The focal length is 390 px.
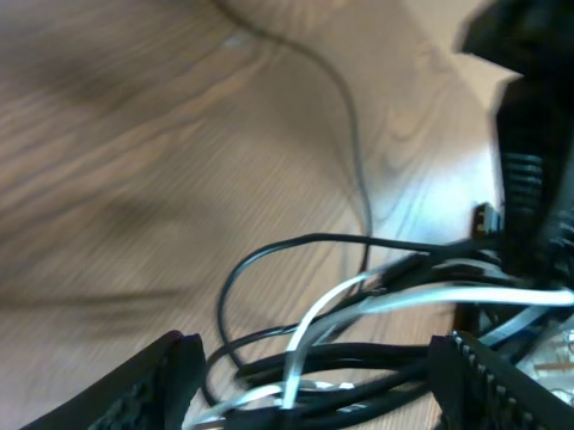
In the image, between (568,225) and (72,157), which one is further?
(72,157)

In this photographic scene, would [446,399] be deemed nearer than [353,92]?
Yes

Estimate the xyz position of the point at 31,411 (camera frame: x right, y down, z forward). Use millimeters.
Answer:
(-138, 107, 222)

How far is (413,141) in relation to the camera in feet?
1.965

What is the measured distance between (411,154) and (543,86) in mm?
448

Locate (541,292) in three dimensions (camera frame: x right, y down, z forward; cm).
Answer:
(9.6, 2.9, 13.7)

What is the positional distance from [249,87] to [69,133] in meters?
0.193

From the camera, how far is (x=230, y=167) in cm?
36.7

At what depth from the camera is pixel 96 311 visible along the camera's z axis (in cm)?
25.8

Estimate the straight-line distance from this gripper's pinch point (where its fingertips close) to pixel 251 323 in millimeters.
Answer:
232

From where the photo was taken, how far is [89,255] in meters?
0.269

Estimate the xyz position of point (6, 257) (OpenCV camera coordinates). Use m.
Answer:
(-0.166, 0.025, 0.243)

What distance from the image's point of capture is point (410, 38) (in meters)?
0.766

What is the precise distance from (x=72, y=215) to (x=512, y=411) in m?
0.281

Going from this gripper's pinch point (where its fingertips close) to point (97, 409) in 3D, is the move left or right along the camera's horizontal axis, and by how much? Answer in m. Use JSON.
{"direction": "left", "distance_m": 0.036}

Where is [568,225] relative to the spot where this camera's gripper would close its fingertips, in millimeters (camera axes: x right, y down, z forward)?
(94, -30, 36)

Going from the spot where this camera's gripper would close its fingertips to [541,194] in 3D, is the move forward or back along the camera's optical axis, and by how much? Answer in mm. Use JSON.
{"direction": "forward", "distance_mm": 50}

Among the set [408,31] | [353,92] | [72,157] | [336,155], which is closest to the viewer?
[72,157]

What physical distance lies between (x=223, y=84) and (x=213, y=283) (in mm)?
210

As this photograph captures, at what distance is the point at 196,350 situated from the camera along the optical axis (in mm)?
90

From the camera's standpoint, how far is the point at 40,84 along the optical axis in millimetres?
296

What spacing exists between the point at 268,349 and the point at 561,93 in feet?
0.872

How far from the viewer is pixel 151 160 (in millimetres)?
324

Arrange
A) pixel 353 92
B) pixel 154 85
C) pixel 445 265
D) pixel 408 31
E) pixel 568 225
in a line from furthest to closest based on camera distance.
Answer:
pixel 408 31 > pixel 353 92 > pixel 154 85 > pixel 445 265 > pixel 568 225

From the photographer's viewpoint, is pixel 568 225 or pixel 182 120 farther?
pixel 182 120

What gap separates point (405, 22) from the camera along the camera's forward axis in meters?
0.784

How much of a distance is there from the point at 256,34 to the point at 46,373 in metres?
0.403
